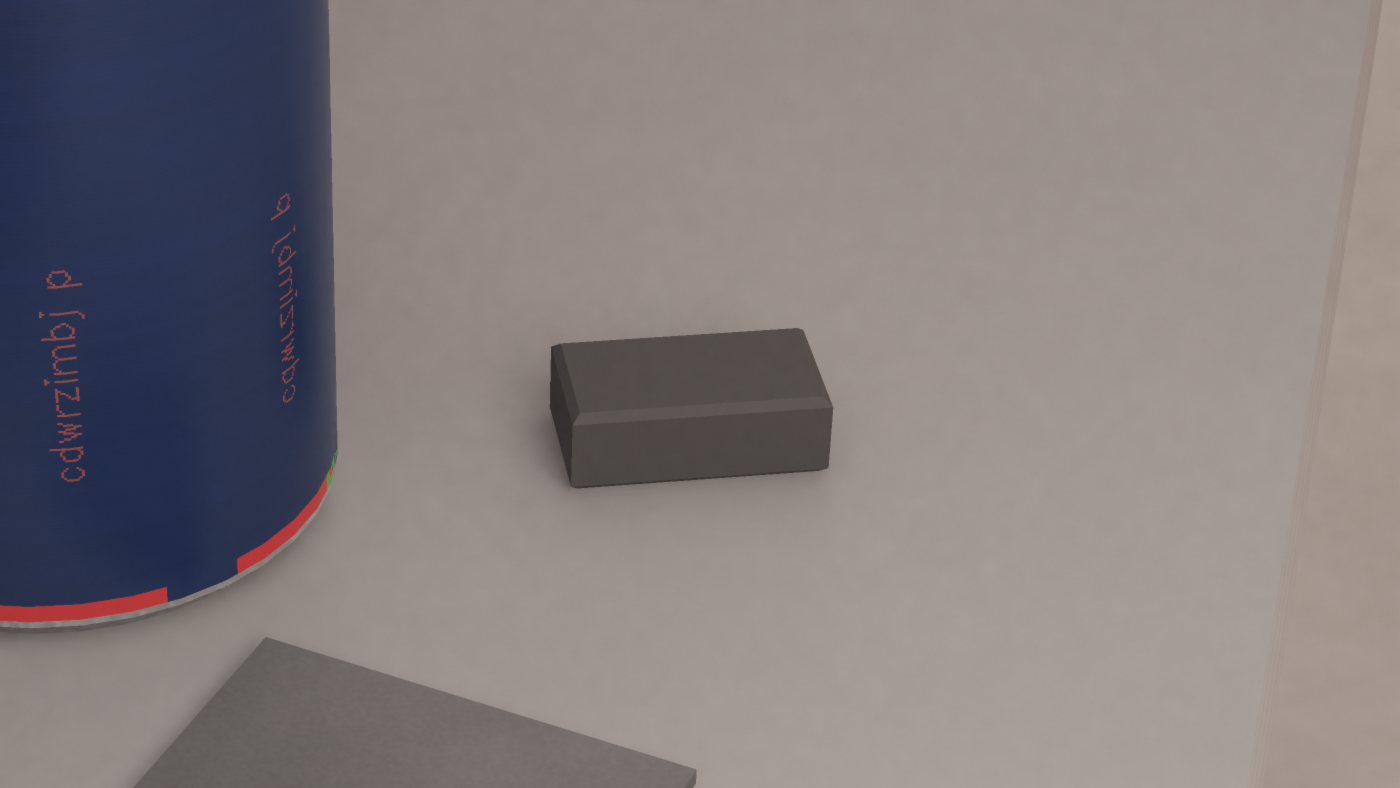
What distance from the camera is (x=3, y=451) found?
1.337ft

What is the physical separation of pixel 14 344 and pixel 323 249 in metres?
0.05

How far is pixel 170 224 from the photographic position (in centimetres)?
39.7

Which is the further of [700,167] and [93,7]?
[700,167]

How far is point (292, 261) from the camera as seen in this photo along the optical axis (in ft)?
1.37

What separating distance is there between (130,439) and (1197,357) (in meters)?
0.17

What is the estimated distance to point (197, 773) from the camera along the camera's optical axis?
404mm

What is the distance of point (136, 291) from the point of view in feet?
1.31

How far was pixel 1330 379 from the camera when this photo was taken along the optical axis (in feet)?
5.35

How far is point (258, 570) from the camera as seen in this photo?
1.447 feet

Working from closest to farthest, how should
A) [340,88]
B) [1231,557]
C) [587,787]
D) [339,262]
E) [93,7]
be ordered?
[93,7], [587,787], [1231,557], [339,262], [340,88]

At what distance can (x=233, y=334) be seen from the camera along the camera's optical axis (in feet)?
1.35

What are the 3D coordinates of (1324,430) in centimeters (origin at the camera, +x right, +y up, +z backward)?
(29.5, -1.7, -159.5)

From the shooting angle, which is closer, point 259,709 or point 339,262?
point 259,709

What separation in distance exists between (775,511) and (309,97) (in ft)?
0.30

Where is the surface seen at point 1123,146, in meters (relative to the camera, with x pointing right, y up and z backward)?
(0.068, 0.040, -0.545)

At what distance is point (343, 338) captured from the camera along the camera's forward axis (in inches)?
19.21

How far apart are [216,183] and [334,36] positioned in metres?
0.17

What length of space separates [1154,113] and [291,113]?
19.3 cm

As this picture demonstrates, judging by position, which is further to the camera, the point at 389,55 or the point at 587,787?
the point at 389,55

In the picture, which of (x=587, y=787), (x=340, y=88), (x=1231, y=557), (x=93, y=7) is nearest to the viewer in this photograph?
(x=93, y=7)

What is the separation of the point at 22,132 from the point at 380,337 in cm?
11.2

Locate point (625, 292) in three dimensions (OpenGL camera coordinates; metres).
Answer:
(-0.011, 0.015, -0.502)
